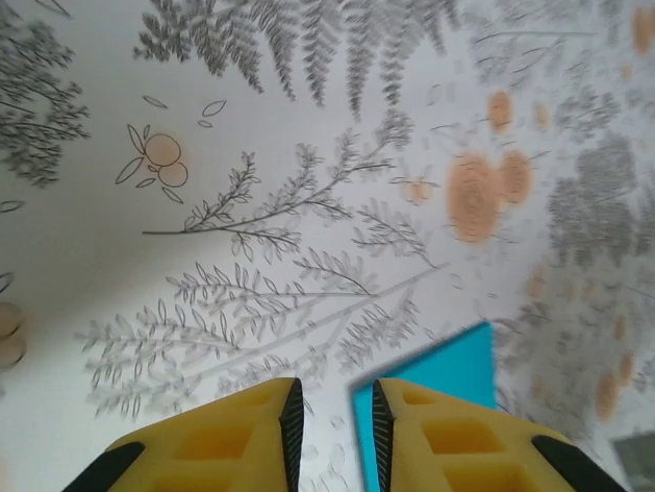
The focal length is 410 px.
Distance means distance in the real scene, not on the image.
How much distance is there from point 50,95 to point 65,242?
0.039 metres

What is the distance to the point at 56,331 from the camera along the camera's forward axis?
10.7cm

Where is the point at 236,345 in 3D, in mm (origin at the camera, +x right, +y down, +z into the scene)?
(-30, 33, 136)

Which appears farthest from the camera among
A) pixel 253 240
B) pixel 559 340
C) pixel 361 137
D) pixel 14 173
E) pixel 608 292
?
pixel 608 292

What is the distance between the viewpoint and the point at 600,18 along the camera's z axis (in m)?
0.297

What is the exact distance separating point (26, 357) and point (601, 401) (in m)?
0.360

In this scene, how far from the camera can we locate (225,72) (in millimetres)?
133

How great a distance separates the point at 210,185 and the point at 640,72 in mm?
396

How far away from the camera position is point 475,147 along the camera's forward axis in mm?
211

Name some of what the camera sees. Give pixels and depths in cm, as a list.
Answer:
- paper [442,367]: 19.5 cm

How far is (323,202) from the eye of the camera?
0.156m

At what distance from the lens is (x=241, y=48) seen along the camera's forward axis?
0.136 meters

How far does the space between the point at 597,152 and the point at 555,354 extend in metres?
0.153

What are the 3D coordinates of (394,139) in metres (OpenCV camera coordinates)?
(0.029, -0.047, 0.177)

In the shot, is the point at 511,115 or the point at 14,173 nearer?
the point at 14,173

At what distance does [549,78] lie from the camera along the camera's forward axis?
254 mm

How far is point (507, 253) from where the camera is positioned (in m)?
0.229

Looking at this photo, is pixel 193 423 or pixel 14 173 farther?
pixel 14 173
